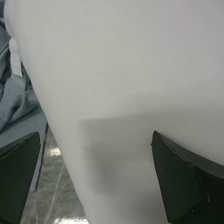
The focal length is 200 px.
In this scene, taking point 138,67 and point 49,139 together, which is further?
point 49,139

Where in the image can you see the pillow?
[139,67]

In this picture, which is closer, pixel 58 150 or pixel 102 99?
pixel 102 99

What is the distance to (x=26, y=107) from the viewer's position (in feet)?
1.329

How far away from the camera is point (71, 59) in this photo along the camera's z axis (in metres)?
0.196

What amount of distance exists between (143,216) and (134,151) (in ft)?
0.168

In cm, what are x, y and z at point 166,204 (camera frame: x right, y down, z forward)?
(3.1, 5.4, 11.8)

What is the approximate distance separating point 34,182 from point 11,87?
20.3cm

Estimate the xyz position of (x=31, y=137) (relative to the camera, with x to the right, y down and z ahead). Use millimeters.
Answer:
(-53, 17, 130)

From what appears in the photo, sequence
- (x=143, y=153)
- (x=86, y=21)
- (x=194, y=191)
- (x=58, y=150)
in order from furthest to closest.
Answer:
(x=58, y=150) > (x=86, y=21) > (x=143, y=153) > (x=194, y=191)

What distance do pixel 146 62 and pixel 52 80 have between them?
0.098 metres

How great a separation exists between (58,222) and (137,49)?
33.7 cm

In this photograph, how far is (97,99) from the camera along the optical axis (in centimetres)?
17.9

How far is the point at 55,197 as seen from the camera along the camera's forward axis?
0.373 m

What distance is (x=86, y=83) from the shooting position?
0.185 metres

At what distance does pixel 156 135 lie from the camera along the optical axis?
0.470ft

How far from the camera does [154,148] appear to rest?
0.144 metres

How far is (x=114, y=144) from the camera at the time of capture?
16.8cm
